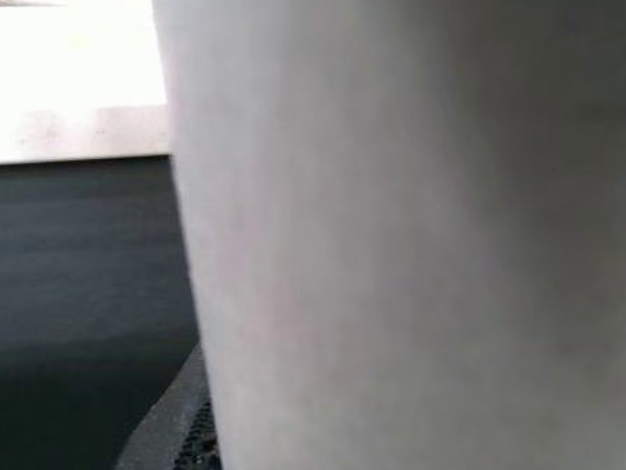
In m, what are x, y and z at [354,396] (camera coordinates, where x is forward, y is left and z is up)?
(0.054, -0.004, -0.016)

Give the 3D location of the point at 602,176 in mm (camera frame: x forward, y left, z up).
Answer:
(46, -24, 5)

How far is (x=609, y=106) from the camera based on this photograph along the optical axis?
0.149 ft

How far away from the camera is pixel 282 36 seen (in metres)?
0.049

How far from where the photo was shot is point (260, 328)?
0.057 m

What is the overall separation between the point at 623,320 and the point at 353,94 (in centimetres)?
3.1

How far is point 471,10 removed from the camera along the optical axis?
0.148 feet

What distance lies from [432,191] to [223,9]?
0.95 inches

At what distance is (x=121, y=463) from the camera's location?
0.068 metres

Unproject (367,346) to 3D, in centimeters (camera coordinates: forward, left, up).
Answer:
(5.2, -0.5, -1.1)

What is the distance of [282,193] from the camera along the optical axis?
0.051m

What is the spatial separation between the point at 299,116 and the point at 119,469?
48 millimetres

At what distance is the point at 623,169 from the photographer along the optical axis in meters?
0.046

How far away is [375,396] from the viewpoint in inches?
2.12

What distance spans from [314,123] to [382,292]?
1.6 cm

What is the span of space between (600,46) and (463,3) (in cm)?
1.1

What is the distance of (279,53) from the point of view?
49 mm
